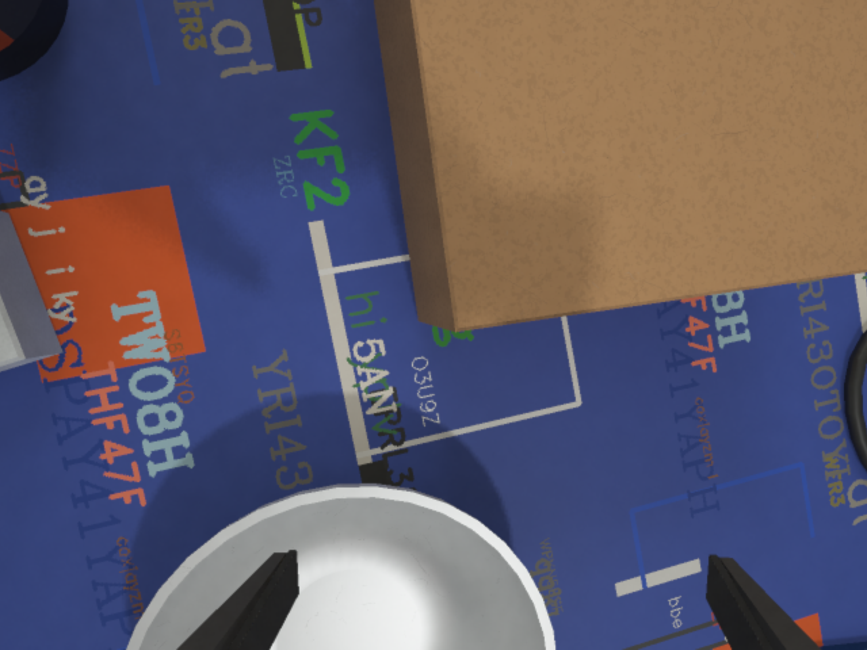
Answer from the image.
If the gripper moves 9 cm in the direction it points, is it still short of the surface at <859, 84>, or not? Yes or no?
No
Tell me the along-axis distance from the gripper's tips to the surface at <38, 71>. Measure in cm. Roughly is fine.
10 cm
What do the fingertips have to move, sideways, up/down and forward/back, to reach the surface at <744, 133>? Measure in cm. Roughly is fine.
6 cm right, 8 cm up, 5 cm forward
For alignment with the surface at <859, 84>, what lateral step should the arm take? Measure in cm. Roughly is fine.
9 cm right
Homework: in the wrist camera image, how far above or below the gripper axis is the surface at <859, 84>? Measure in cm. Roughly is fine.
10 cm up
Which direction, left or right, aligns the end effector with the surface at <38, 71>?
Left
